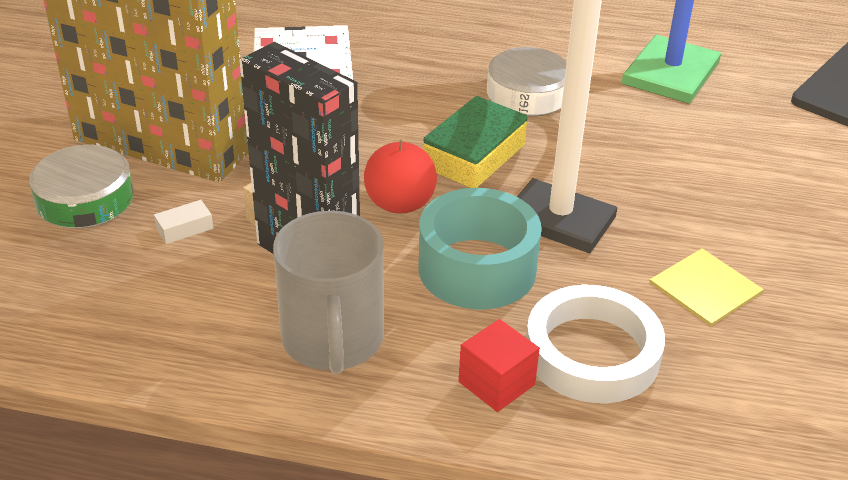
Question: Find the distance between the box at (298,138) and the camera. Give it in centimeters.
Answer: 83.0

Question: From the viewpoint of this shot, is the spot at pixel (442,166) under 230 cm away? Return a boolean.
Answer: true

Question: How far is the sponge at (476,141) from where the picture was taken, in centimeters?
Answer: 101.3

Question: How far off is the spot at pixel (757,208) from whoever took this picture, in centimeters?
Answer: 100.2

